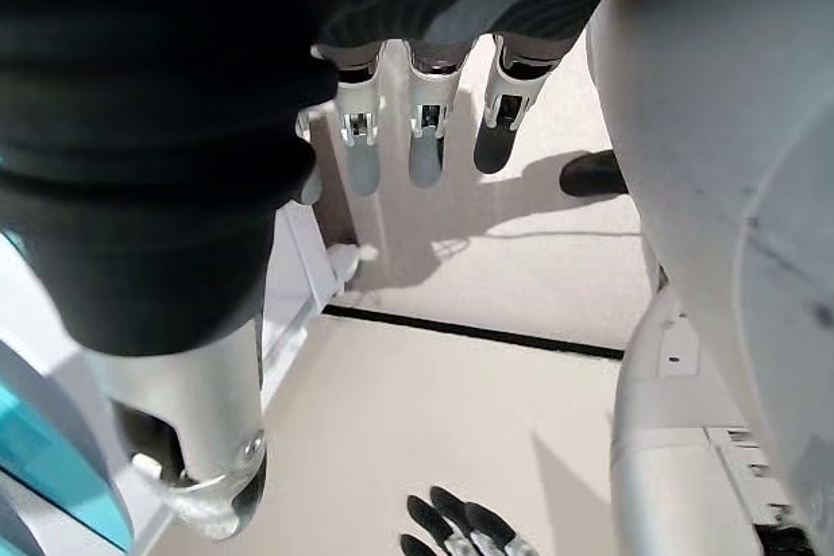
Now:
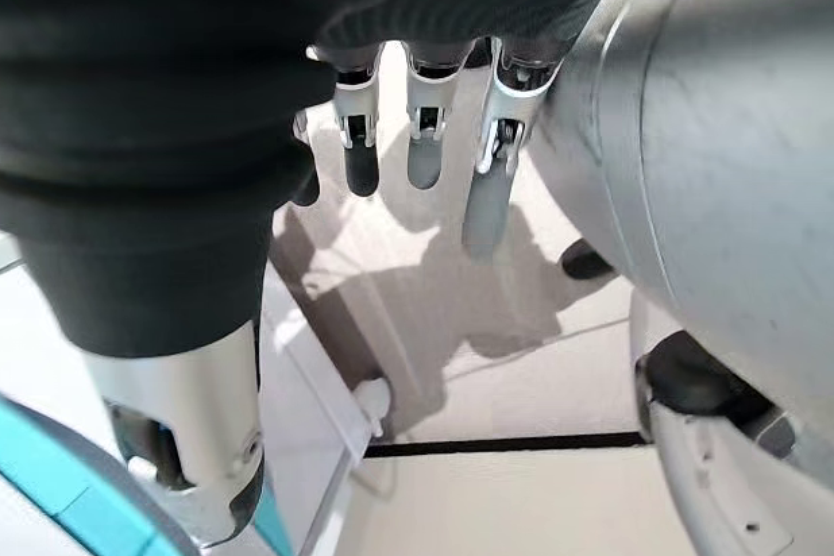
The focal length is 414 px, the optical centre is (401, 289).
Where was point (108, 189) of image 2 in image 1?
on the gripper
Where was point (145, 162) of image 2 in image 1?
on the gripper
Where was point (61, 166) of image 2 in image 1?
on the gripper
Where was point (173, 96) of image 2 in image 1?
on the gripper
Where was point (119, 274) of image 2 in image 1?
on the gripper
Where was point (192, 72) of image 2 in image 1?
on the gripper
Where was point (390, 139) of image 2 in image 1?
out of view
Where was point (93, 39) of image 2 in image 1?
on the gripper
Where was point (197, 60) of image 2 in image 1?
on the gripper
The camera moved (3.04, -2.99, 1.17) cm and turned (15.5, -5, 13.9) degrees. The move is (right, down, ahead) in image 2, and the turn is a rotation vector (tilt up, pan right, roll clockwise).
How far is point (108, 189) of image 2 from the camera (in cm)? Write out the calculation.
Match in image 1: it moves with the camera, so can't triangulate
Depth ≈ 4.9 cm
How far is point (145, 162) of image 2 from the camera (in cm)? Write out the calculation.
Match in image 1: it moves with the camera, so can't triangulate
Depth ≈ 4.8 cm
